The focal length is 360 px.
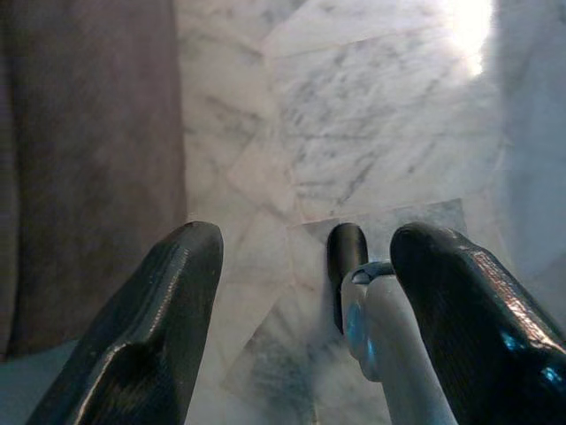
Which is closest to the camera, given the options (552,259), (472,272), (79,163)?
(472,272)

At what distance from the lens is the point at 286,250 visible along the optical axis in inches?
26.15

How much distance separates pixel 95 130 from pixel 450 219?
0.574 m

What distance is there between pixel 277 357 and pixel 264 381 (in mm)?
50

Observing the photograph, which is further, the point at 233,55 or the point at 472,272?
the point at 233,55

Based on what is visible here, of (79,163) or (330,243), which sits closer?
(79,163)

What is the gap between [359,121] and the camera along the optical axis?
2.158 feet

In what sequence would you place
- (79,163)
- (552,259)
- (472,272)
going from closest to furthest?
1. (472,272)
2. (79,163)
3. (552,259)

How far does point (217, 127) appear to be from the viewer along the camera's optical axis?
26.91 inches

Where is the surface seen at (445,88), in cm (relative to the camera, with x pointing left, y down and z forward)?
(-28.6, -22.7, 64.5)

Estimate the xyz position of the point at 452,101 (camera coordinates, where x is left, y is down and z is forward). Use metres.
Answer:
(-0.298, -0.203, 0.643)

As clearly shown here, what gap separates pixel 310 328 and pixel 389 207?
26.1 centimetres

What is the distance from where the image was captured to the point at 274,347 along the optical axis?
2.168 ft

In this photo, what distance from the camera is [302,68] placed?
2.196 ft

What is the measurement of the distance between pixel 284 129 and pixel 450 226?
34.8 cm

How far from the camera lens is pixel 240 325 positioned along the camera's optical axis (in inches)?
26.31

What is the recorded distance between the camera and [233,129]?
0.680 meters

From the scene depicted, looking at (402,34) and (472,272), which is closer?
(472,272)

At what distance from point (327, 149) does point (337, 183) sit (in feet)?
0.218

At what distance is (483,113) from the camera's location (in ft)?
2.092

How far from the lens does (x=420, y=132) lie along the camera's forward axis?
647 millimetres

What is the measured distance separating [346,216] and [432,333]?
57.8 centimetres

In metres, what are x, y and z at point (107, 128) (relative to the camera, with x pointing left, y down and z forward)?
(0.148, -0.070, 0.294)
